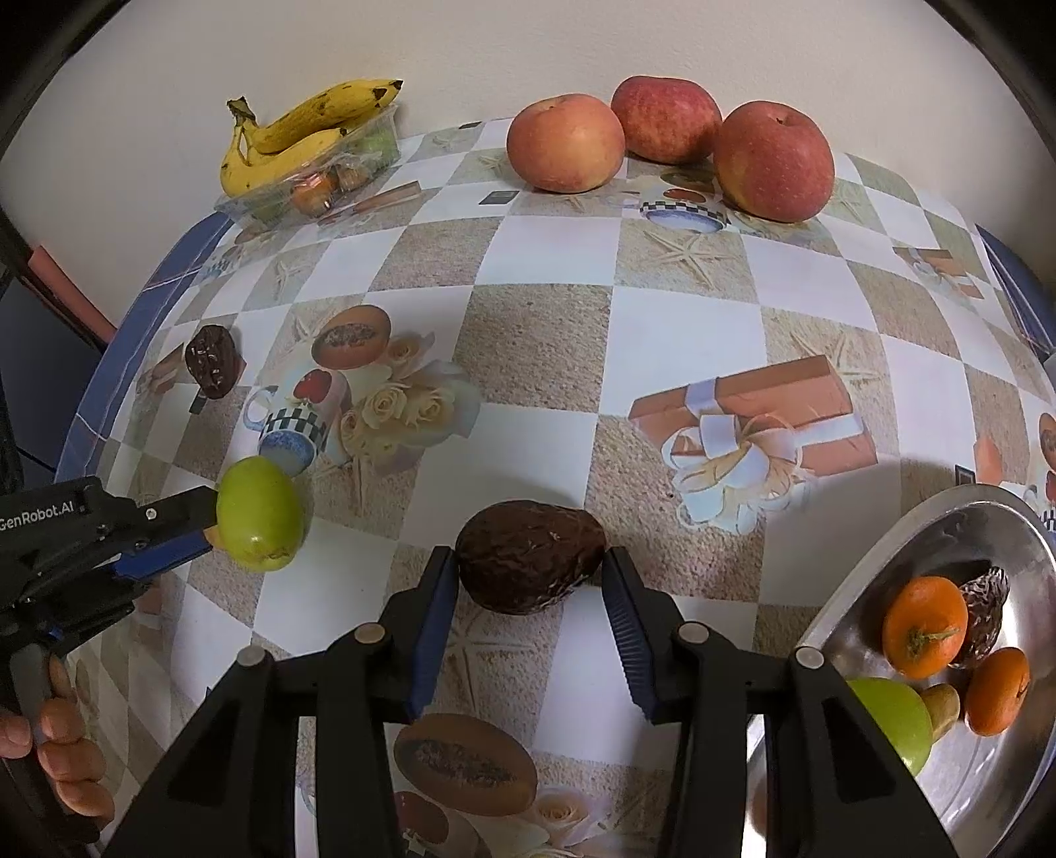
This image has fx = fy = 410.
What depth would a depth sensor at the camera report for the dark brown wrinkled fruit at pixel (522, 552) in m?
Roughly 0.11m from the viewpoint.

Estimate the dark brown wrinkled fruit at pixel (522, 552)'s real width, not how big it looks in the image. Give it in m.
That'd be about 0.04m.

